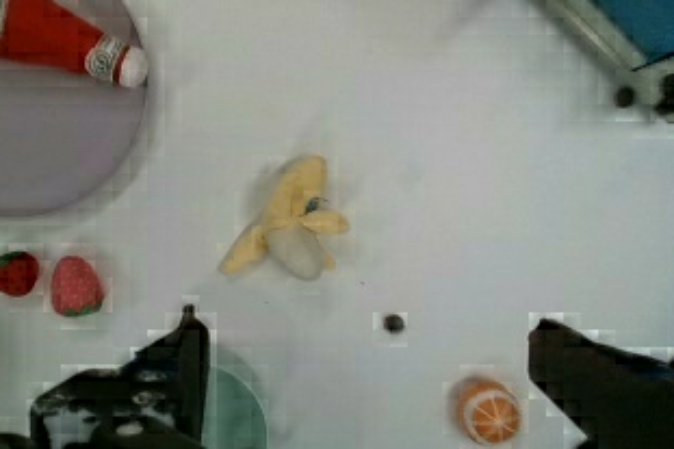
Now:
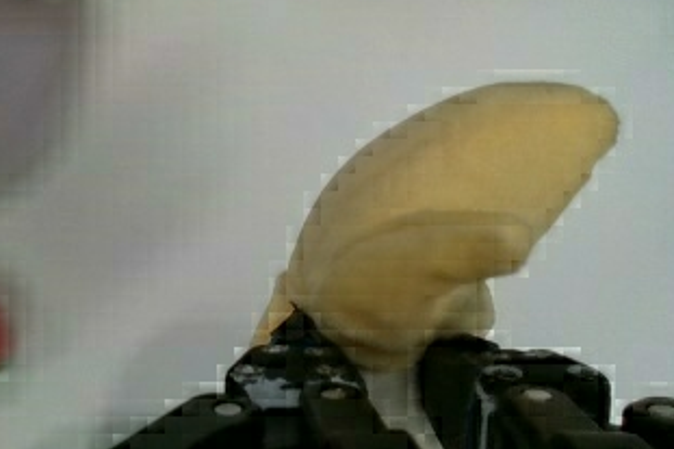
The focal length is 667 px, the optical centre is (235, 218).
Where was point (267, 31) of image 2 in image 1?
[243, 105]
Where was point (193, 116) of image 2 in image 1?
[201, 159]
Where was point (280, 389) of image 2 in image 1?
on the gripper
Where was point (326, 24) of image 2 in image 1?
[279, 101]
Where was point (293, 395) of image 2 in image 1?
on the gripper
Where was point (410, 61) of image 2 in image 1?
[330, 122]
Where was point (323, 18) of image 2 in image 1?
[277, 97]
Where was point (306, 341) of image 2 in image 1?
on the gripper
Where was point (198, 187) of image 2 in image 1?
[206, 203]
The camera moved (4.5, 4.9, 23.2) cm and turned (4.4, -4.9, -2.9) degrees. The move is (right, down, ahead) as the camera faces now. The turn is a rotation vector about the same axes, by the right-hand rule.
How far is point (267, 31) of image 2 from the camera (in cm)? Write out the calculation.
Same point in image 1: (243, 105)
Lens distortion: small
Corrected for the turn = (243, 105) rotated by (-4.4, 4.9, 2.9) degrees = (304, 159)
Parallax in y = 159 - 31 = 128 px
Pixels from centre = 159 - 218 = -59 px
Depth = (focal length * move down - pixels from centre * move ahead) / parallax = (667 * 4.9 - (-59) * 23.2) / 128 = (3268.3 - (-1368.8)) / 128 = 4637.1 / 128 = 36.2 cm
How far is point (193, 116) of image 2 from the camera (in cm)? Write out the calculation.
Same point in image 1: (201, 159)
Lens distortion: small
Corrected for the turn = (201, 159) rotated by (-4.4, 4.9, 2.9) degrees = (260, 210)
Parallax in y = 210 - 116 = 94 px
Pixels from centre = 210 - 218 = -8 px
Depth = (focal length * move down - pixels from centre * move ahead) / parallax = (667 * 4.9 - (-8) * 23.2) / 94 = (3268.3 - (-185.6)) / 94 = 3453.9 / 94 = 36.7 cm
